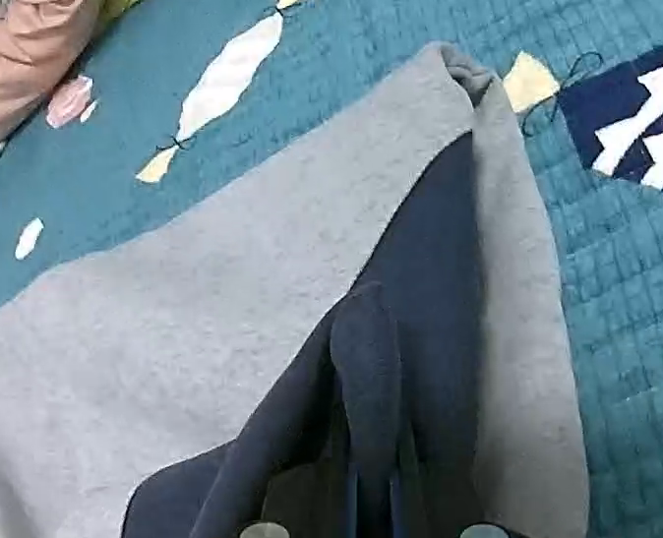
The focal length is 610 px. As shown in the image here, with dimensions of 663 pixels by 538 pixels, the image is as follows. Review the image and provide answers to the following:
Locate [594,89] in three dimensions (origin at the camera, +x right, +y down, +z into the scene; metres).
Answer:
(0.098, -0.068, 0.206)

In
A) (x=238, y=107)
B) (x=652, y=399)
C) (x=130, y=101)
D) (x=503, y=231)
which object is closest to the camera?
(x=652, y=399)

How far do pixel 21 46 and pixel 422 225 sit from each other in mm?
557

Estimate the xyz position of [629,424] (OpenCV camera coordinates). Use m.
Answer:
(0.083, 0.044, 0.152)

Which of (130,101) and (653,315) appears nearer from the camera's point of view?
(653,315)

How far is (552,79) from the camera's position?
0.221 metres

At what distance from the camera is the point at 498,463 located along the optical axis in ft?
0.521

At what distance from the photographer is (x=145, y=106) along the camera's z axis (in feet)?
1.465

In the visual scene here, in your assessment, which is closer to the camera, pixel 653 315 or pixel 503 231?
pixel 653 315

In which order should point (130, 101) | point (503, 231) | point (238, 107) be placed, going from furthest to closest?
point (130, 101) > point (238, 107) > point (503, 231)

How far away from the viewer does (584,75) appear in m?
0.211

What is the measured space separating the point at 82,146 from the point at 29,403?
30.9 centimetres

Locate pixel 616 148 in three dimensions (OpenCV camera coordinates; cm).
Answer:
(9.8, -4.2, 19.1)

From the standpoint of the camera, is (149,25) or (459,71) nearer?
(459,71)

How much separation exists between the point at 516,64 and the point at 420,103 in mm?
69

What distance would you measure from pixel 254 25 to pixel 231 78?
0.050 metres

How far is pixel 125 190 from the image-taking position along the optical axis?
402 millimetres

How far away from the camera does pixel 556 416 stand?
159 mm

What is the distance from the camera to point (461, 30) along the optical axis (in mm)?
266

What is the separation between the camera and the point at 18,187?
0.571 metres

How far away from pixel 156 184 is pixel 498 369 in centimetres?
27.3

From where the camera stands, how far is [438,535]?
7.4 centimetres

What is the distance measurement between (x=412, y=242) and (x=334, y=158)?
0.176 ft
